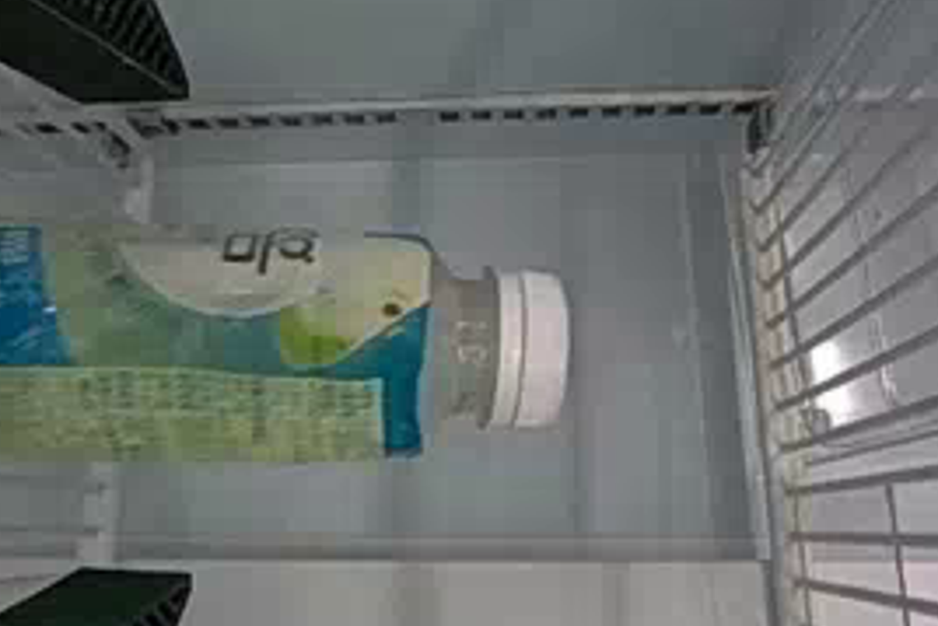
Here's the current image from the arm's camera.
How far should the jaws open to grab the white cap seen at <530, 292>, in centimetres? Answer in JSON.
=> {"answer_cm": 1.7}
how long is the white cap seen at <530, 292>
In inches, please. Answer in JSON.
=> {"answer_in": 1.4}
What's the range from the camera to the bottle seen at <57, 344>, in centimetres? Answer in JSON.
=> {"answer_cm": 16.2}
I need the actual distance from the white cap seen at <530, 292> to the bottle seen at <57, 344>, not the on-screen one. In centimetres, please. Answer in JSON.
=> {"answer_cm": 10.4}
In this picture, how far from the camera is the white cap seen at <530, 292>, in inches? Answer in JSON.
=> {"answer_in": 7.0}
